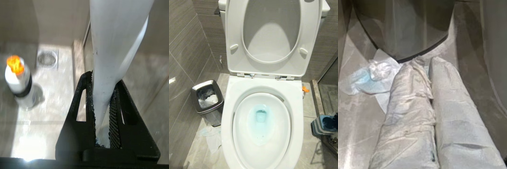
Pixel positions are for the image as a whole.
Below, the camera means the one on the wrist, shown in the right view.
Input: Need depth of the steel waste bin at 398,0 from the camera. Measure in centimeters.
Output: about 62.6cm
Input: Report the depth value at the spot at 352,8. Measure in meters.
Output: about 0.899m
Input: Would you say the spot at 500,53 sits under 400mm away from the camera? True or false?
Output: false
